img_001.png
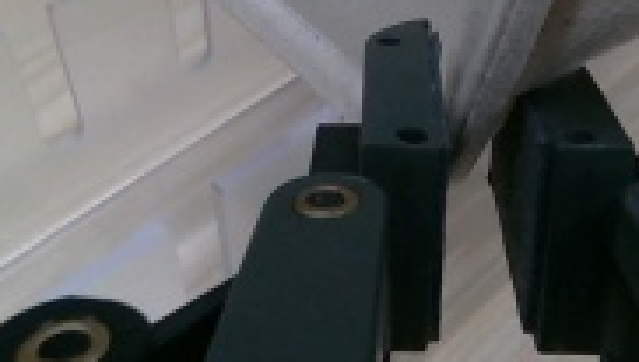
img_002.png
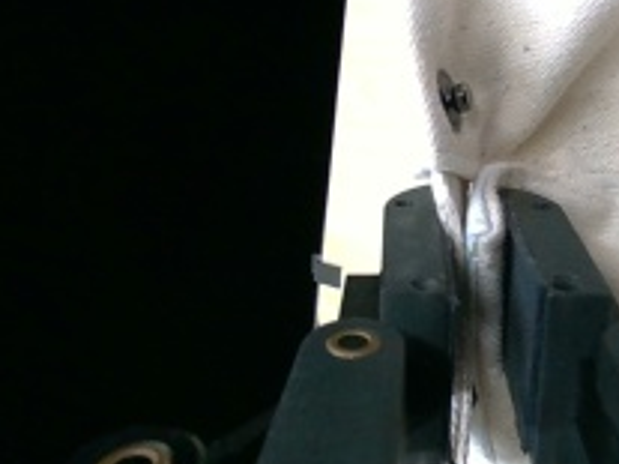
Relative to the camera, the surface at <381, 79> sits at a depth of 55 centimeters.
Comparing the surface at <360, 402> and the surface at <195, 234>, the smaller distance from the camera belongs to the surface at <360, 402>.
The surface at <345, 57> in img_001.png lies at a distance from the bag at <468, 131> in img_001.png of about 5 centimeters.
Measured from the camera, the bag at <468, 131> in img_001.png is 10 centimeters away.
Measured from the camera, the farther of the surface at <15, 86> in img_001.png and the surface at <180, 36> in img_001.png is the surface at <180, 36> in img_001.png.
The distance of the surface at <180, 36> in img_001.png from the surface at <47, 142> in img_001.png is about 4 centimeters.
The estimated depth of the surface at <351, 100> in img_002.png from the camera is 59 centimeters.
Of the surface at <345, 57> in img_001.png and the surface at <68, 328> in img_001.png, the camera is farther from the surface at <345, 57> in img_001.png.
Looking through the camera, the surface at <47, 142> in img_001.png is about 20 centimeters away.
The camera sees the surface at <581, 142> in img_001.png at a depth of 8 centimeters.
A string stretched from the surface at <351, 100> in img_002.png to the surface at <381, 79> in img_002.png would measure 5 centimeters.
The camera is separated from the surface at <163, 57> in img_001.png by 21 centimeters.
